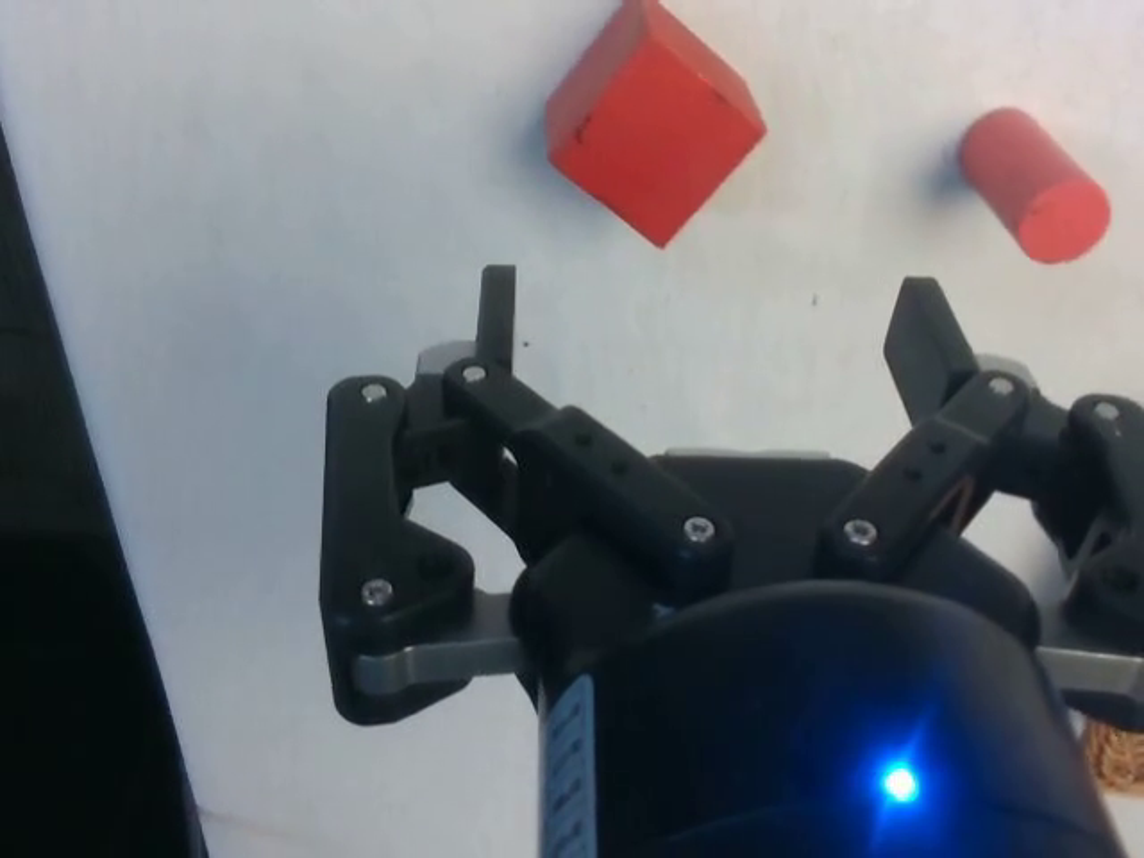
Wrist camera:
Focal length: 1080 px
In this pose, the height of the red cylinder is 6.0 centimeters.
